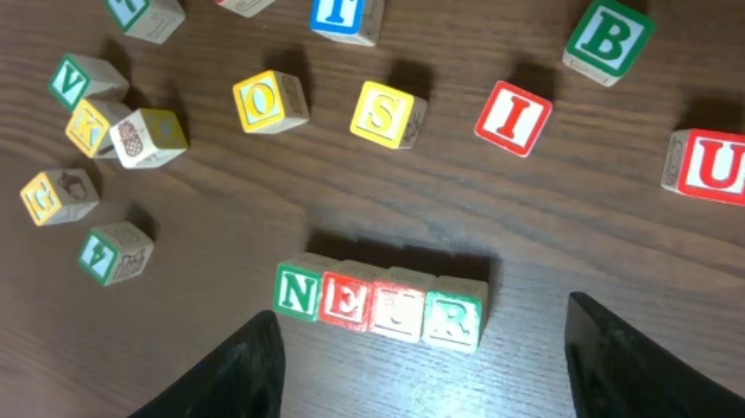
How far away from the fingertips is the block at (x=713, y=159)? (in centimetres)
17.6
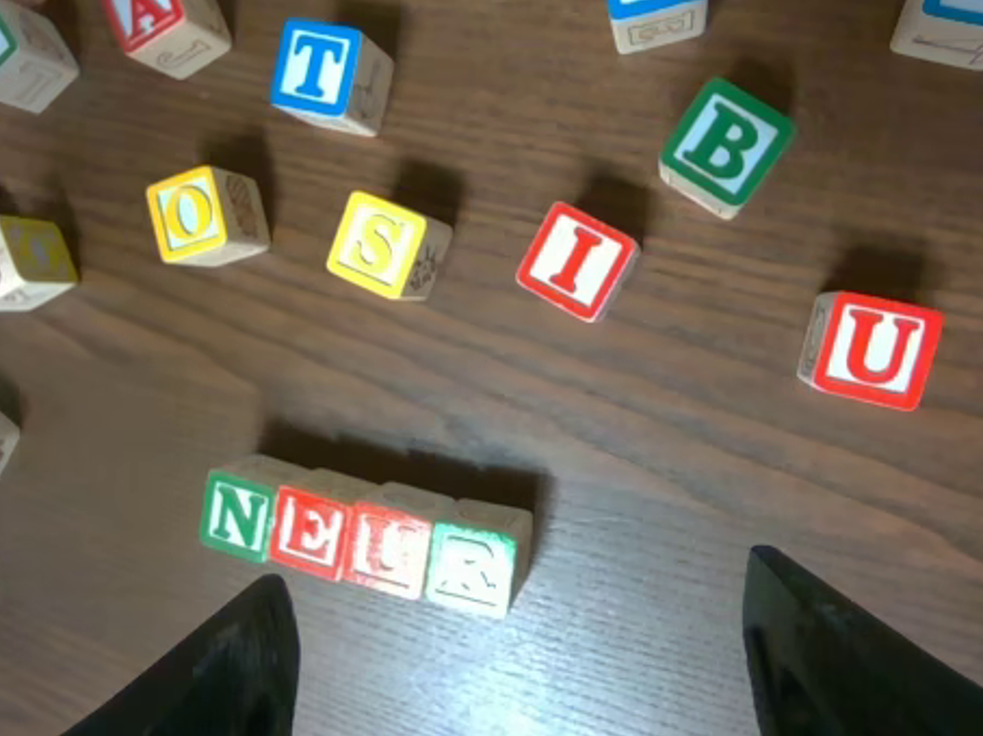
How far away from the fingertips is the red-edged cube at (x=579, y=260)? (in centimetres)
14.9
